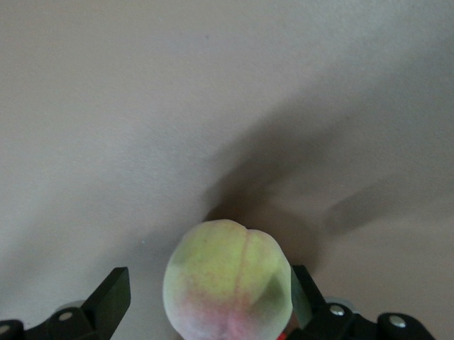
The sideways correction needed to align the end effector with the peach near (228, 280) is 1.0 centimetres right.
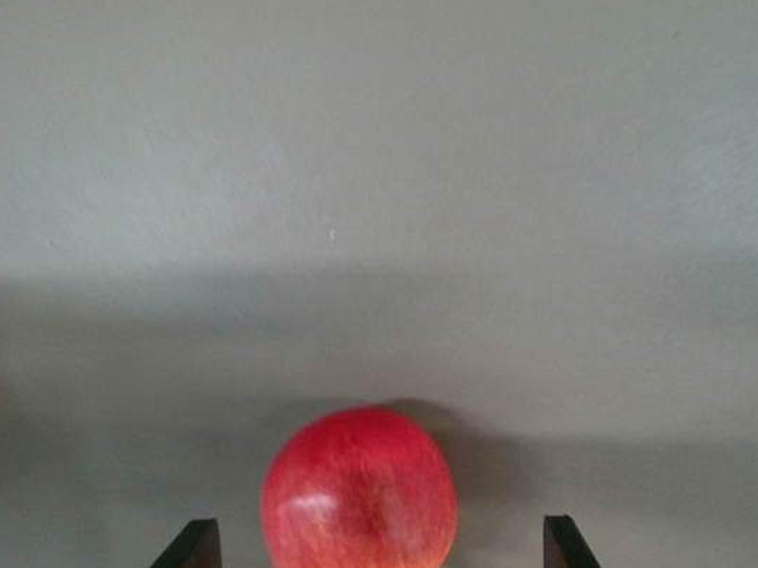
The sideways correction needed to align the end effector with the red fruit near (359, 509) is 0.9 centimetres left.
